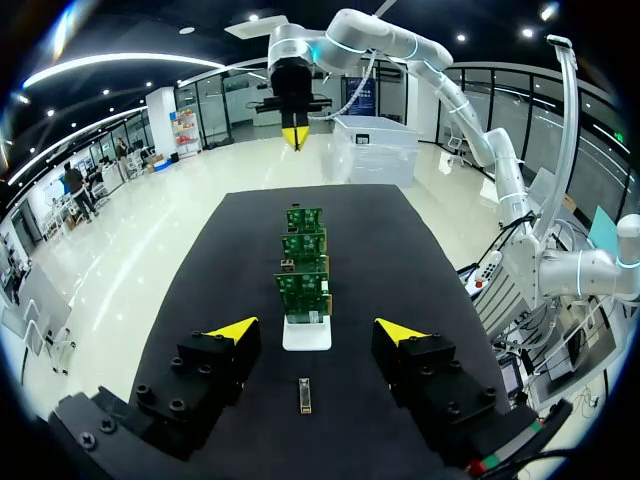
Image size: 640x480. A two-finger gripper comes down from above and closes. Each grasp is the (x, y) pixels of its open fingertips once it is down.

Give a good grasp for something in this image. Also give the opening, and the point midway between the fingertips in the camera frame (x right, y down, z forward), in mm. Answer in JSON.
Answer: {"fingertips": [[271, 283], [337, 287]], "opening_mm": 87, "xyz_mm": [-24, 54, 264]}

